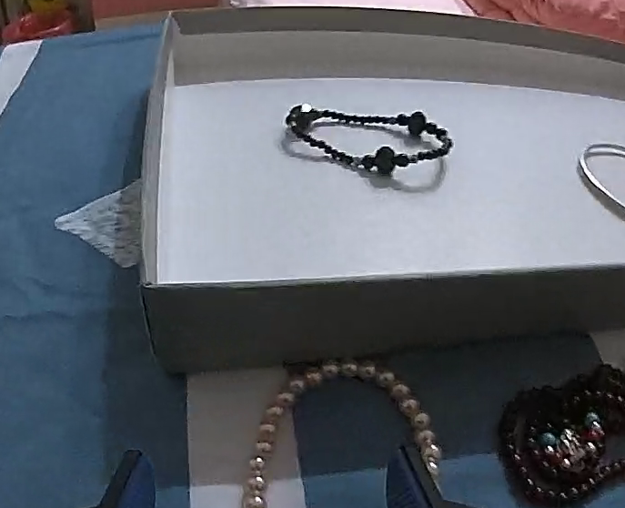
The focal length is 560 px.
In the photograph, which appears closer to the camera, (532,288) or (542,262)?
(532,288)

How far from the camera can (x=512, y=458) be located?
0.134 m

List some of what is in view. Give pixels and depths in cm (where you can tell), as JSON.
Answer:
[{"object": "black bead bracelet", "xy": [369, 143]}, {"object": "grey tray", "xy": [454, 305], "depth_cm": 14.3}, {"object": "pale pink pearl strand", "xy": [257, 502]}, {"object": "dark red bead bracelet", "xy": [590, 447]}]

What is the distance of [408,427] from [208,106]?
0.179 m

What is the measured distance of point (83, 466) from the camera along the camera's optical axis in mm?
125

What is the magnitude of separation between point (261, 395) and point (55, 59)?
0.270 m

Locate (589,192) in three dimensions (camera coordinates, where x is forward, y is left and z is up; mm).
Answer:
(231, -124, 30)

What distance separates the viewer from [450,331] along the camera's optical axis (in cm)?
15.2

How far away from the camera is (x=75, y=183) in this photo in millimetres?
211

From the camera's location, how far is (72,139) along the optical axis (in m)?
0.236

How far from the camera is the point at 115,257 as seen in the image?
0.180 m

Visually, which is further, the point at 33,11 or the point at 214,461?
the point at 33,11

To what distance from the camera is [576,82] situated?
0.321m

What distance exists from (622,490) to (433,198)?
127mm

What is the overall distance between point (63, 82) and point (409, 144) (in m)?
0.190

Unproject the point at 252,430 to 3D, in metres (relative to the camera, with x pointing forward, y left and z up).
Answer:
(0.137, 0.015, -0.045)

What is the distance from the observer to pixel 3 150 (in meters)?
0.229

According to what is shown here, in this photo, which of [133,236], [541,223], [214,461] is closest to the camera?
[214,461]
